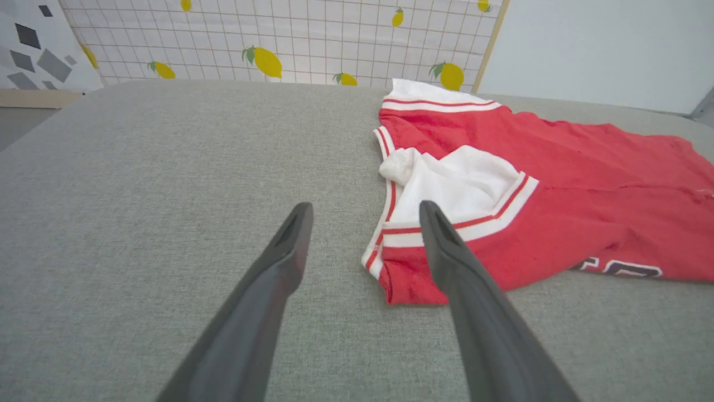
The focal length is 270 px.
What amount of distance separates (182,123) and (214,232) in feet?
0.536

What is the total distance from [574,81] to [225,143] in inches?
52.31

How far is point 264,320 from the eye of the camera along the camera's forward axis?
0.066 meters

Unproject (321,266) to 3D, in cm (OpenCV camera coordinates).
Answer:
(-2.4, 5.1, 18.2)

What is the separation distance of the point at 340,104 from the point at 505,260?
257mm

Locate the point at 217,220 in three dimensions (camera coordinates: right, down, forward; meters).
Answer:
(-0.104, 0.022, 0.201)

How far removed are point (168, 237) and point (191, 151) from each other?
9.9 cm

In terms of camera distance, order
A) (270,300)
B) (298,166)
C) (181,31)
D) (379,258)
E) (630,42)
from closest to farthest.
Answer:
(270,300) → (379,258) → (298,166) → (181,31) → (630,42)

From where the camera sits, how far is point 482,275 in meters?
0.071

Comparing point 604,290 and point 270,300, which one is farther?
point 604,290

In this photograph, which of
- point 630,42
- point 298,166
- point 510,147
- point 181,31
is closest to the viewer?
point 298,166

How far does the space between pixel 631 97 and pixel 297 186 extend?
153.8cm

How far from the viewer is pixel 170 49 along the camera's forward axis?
0.804 meters

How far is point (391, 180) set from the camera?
9.20 inches

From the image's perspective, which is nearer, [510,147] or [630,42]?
[510,147]

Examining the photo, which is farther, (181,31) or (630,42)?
(630,42)

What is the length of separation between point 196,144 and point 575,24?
1.242 meters

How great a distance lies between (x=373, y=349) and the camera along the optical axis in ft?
0.499

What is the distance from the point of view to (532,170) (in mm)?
264

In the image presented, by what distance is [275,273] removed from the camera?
0.245 ft

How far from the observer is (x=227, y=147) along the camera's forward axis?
0.261 m

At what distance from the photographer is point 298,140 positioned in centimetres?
27.4

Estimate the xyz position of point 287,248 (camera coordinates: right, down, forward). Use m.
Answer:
(-0.021, 0.018, 0.082)
